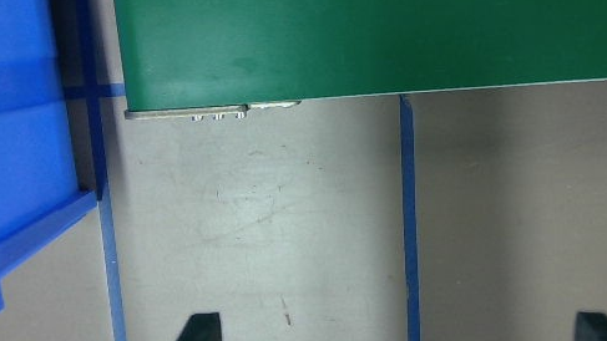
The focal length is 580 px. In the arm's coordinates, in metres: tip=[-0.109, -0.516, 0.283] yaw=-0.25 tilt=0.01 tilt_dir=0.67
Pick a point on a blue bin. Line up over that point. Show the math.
Blue bin: pixel (19, 196)
Going straight down, the gripper lands at: (374, 151)
Gap right in the picture ≈ -0.230 m
Gap up in the picture ≈ -0.010 m
Picture right, in the arm's axes = (cos(yaw), sin(yaw)) = (cos(-0.25), sin(-0.25)) = (0.969, -0.247)
Picture up, in the arm's axes = (-sin(yaw), cos(yaw)) = (0.247, 0.969)
Move = gap right * picture right + gap up * picture up = -0.230 * (0.969, -0.247) + (-0.010) * (0.247, 0.969) = (-0.225, 0.047) m
New position = tip + move = (-0.109, -0.516) + (-0.225, 0.047) = (-0.334, -0.469) m
Distance to move = sqrt((-0.225)^2 + 0.047^2) = 0.230 m
Lined up already (within 0.02 m)? 0.230 >= 0.02, so no
